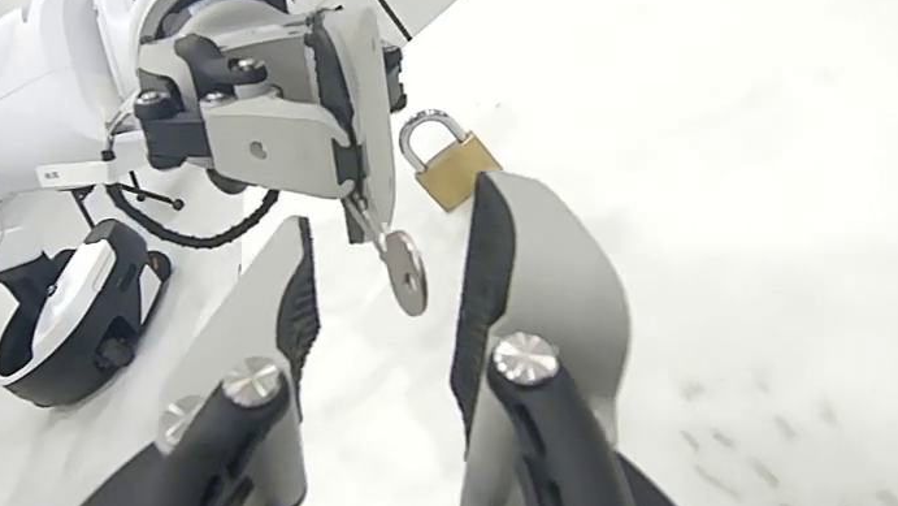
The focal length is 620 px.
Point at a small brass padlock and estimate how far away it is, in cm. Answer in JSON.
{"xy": [452, 169], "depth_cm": 37.7}
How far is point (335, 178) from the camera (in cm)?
18.0
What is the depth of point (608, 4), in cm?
42.1
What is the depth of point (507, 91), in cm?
43.9
